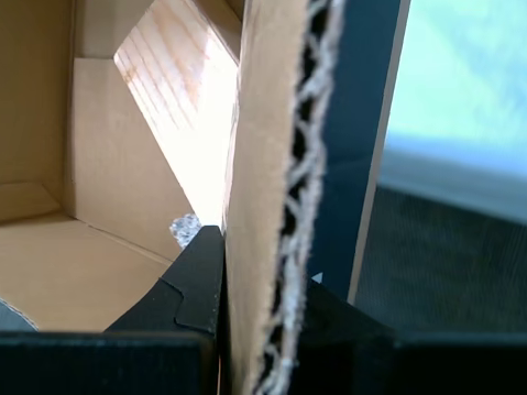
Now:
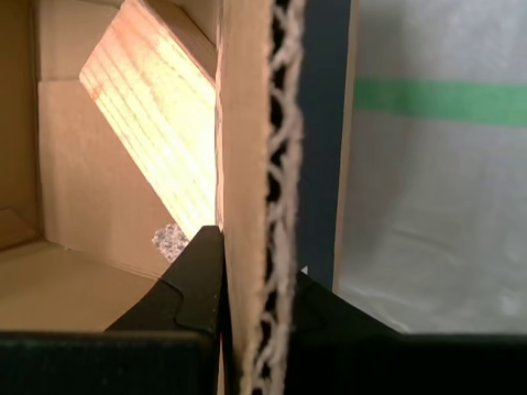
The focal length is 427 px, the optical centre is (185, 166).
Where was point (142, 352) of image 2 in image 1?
on the gripper
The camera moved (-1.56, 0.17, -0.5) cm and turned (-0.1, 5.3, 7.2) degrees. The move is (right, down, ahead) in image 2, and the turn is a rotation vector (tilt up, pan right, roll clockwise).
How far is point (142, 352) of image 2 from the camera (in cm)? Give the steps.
Same point in image 1: it moves with the camera, so can't triangulate
Estimated depth ≈ 3.4 cm
